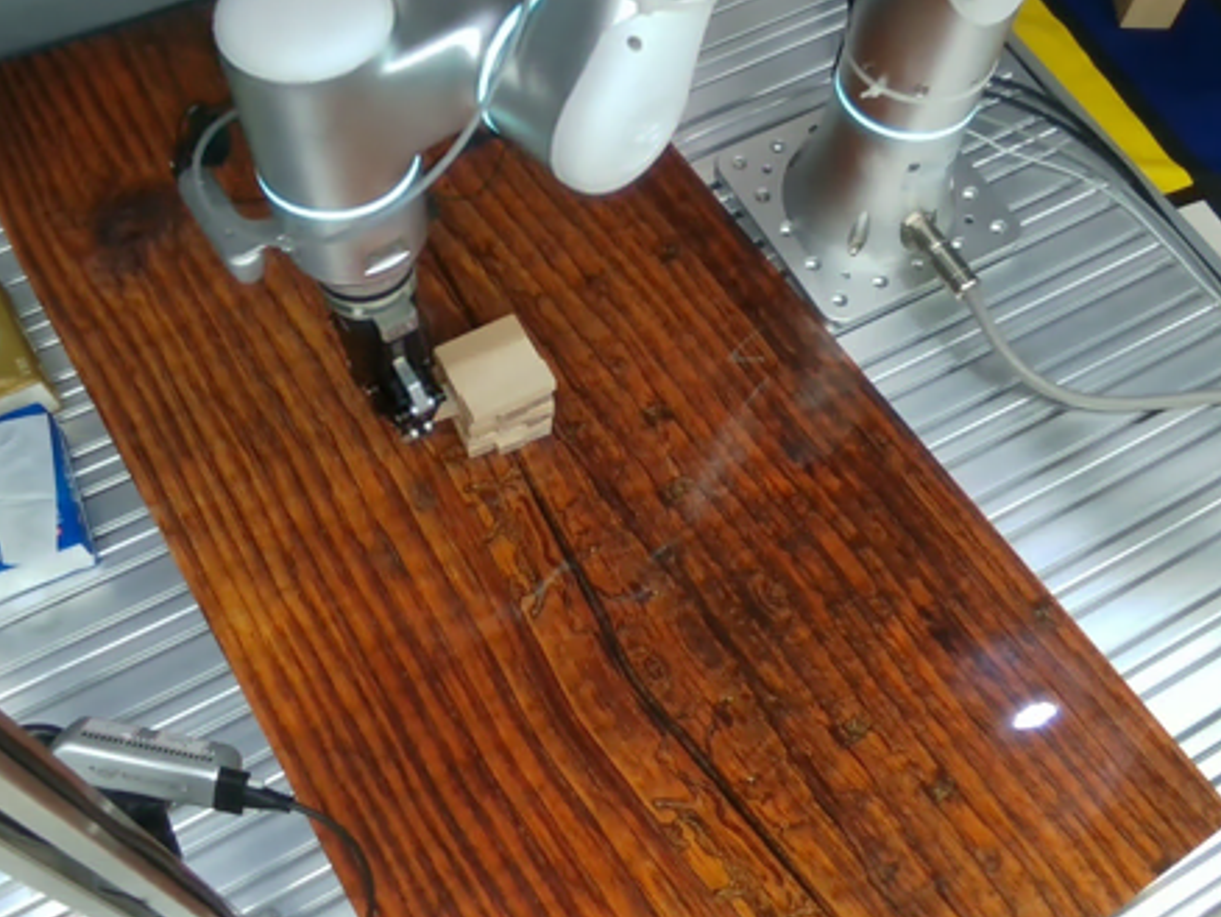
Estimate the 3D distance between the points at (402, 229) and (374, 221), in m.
0.025
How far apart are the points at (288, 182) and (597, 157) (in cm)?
18.3
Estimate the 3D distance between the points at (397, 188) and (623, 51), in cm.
17.3
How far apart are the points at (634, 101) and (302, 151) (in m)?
0.188
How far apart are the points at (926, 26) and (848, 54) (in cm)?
10.1
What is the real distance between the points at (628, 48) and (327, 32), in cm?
15.6
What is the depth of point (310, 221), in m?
0.787
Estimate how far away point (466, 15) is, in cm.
70.3
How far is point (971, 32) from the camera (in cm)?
97.3
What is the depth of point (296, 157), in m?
0.726
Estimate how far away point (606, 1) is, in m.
0.674
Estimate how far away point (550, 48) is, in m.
0.697
